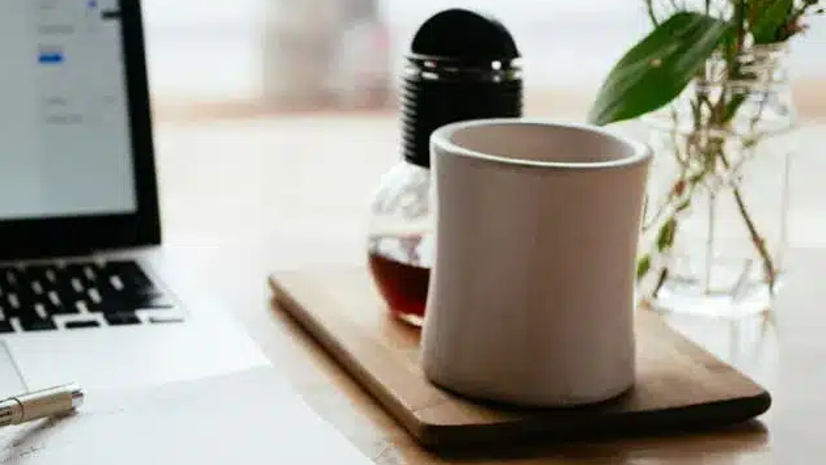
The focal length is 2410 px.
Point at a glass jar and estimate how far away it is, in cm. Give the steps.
Position in the image: (431, 102)
Endpoints: (385, 300), (479, 13)
Apparent size = √((479 - 385)² + (300 - 13)²) = 302 px
Physical size ≈ 13.9 cm
Depth = focal length × physical size / apparent size = 2410 × 13.9 / 302 = 110.9 cm
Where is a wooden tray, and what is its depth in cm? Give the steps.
Position in the image: (461, 419)
Endpoints: (276, 299), (763, 411)
Apparent size = √((763 - 276)² + (411 - 299)²) = 500 px
Physical size ≈ 21.7 cm
Depth = focal length × physical size / apparent size = 2410 × 21.7 / 500 = 104.6 cm
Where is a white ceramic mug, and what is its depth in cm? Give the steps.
Position in the image: (534, 261)
Endpoints: (526, 405), (542, 121)
Apparent size = √((542 - 526)² + (405 - 121)²) = 284 px
Physical size ≈ 11.8 cm
Depth = focal length × physical size / apparent size = 2410 × 11.8 / 284 = 100.1 cm
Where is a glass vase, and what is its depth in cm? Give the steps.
Position in the image: (720, 189)
Endpoints: (697, 313), (748, 50)
Apparent size = √((748 - 697)² + (313 - 50)²) = 268 px
Physical size ≈ 12.6 cm
Depth = focal length × physical size / apparent size = 2410 × 12.6 / 268 = 113.3 cm
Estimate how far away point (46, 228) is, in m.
1.227
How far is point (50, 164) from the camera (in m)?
1.230
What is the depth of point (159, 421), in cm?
96.9
